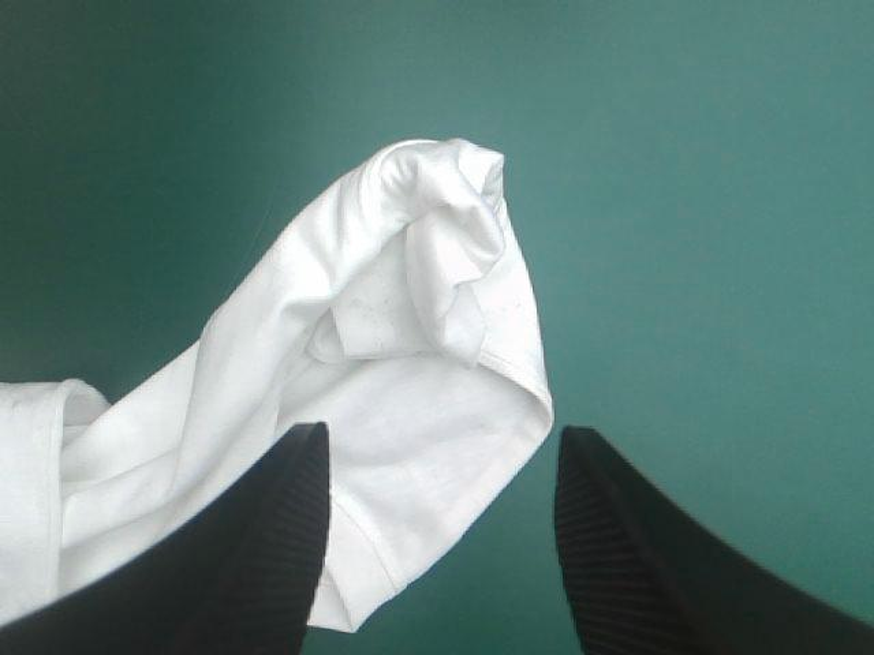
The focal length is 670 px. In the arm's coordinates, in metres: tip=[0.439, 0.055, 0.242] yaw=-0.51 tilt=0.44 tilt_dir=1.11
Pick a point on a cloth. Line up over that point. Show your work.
Cloth: pixel (380, 324)
Spot straight below the gripper: (445, 403)
Error right in the image ≈ -0.024 m
Error up in the image ≈ 0.031 m
Image right, in the arm's axes = (cos(yaw), sin(yaw)) = (cos(-0.51), sin(-0.51)) = (0.873, -0.488)
Image up, in the arm's axes = (-sin(yaw), cos(yaw)) = (0.488, 0.873)
Move = error right × image right + error up × image up = -0.024 × (0.873, -0.488) + 0.031 × (0.488, 0.873) = (-0.006, 0.039) m
Goal = tip + move = (0.439, 0.055) + (-0.006, 0.039) = (0.433, 0.094) m
Length of the move = √((-0.006)² + 0.039²) = 0.039 m
Lined up before moving (within 0.02 m)? 0.039 ≥ 0.02, so no
